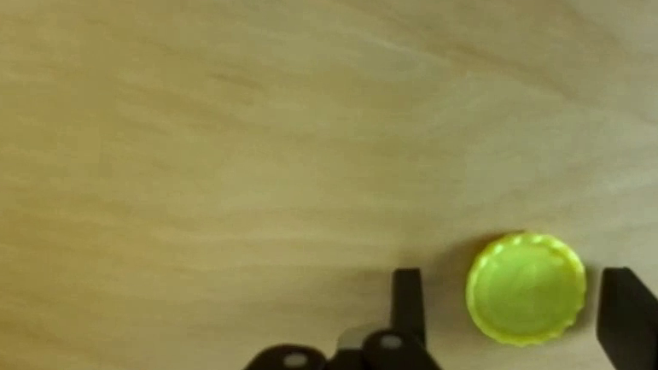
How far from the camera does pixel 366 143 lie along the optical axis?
15.5 centimetres

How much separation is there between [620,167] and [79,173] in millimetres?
135

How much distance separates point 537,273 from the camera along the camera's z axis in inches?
6.00

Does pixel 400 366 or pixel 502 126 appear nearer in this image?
pixel 400 366

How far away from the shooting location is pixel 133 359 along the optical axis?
17.9 centimetres

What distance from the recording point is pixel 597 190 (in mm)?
151

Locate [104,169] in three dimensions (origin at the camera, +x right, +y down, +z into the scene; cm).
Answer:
(-5.5, -0.4, 16.4)

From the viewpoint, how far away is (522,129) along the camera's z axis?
0.491ft

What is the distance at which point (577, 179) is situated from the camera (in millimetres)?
151

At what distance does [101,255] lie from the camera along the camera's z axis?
17.1 centimetres

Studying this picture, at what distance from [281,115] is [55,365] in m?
0.097

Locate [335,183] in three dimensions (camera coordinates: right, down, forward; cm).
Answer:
(0.2, 0.0, 15.9)

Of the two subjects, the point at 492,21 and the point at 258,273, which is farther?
the point at 258,273

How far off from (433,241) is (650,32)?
7.1cm

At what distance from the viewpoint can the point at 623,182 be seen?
0.150m

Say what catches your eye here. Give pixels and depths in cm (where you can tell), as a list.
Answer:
- ring [526, 290]
- table [195, 131]: 15.9 cm

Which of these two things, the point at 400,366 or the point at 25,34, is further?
the point at 25,34

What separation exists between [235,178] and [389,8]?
0.184ft
